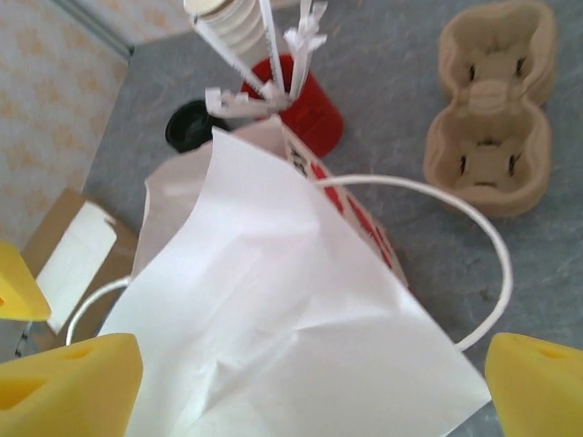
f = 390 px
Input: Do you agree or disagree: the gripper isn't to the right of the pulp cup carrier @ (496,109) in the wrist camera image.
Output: Agree
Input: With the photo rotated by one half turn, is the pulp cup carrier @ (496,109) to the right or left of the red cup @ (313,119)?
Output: Left
